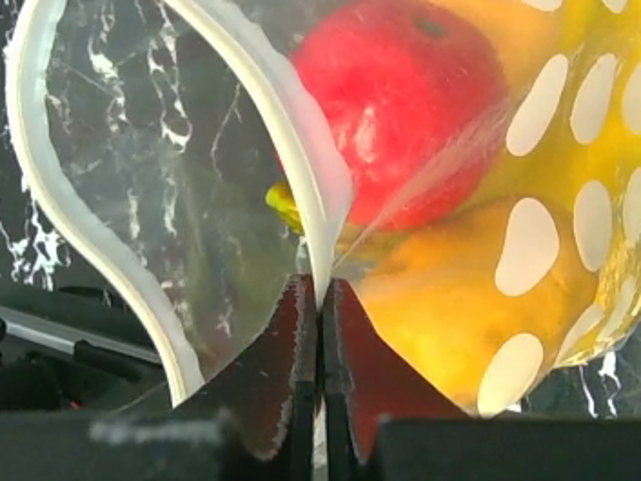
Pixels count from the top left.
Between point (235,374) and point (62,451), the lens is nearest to point (62,451).
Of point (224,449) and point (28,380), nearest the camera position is point (224,449).
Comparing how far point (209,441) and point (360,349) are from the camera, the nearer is point (209,441).
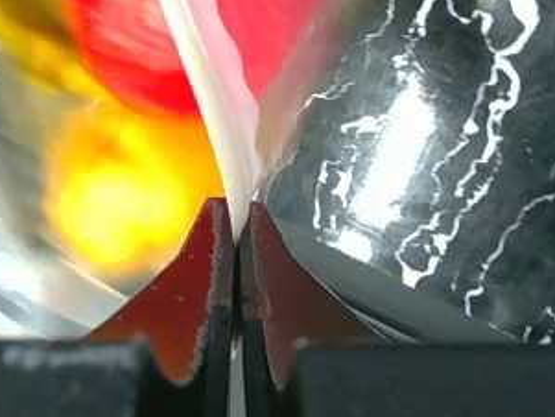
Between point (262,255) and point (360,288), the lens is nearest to point (262,255).
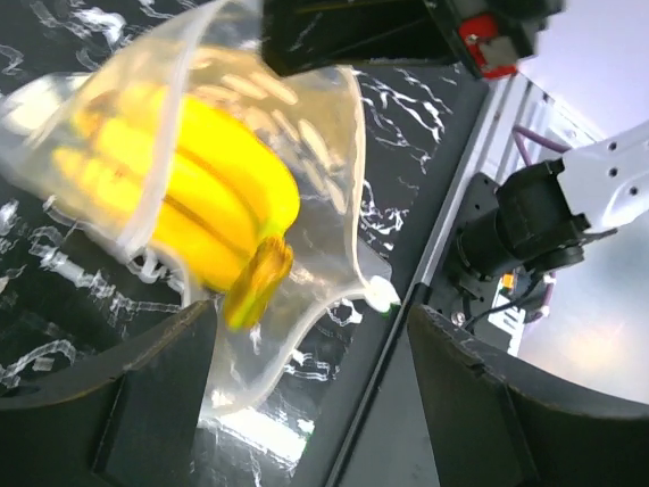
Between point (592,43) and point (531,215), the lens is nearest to point (531,215).
